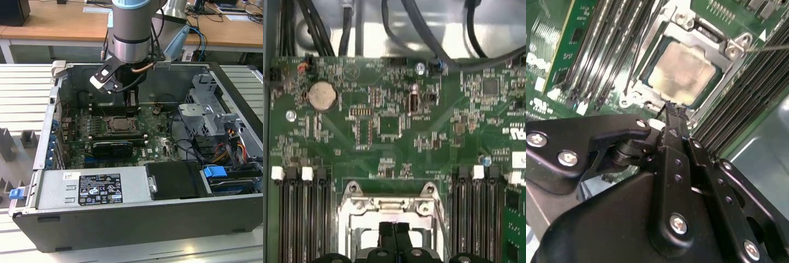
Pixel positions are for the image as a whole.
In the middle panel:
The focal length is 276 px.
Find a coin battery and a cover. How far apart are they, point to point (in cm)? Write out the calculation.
Coin battery: pixel (322, 95), depth ≈ 19.6 cm
Cover: pixel (391, 203), depth ≈ 19.4 cm
Difference in the image plane ≈ 9.0 cm
Depth difference = 19.6 - 19.4 = 0.2 cm
Distance = √(difference in the image plane² + depth difference²) = √(9.0² + 0.2²) = 9.0 cm
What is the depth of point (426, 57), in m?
0.203
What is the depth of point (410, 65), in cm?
20.2
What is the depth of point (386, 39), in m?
0.217
